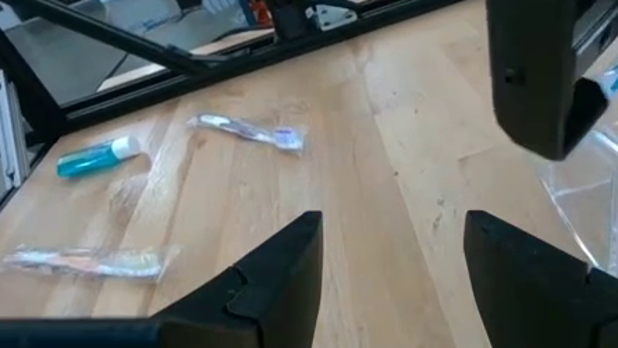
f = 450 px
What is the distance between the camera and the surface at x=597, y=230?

It's about 23.6 centimetres away.

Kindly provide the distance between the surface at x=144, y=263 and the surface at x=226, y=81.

Around 31.5 centimetres.

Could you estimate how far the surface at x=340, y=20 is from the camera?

Its depth is about 58.1 centimetres.

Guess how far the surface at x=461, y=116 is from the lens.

36.4 centimetres or so.

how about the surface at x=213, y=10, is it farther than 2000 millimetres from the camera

yes

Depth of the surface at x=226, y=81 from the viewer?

Maybe 60.2 centimetres.

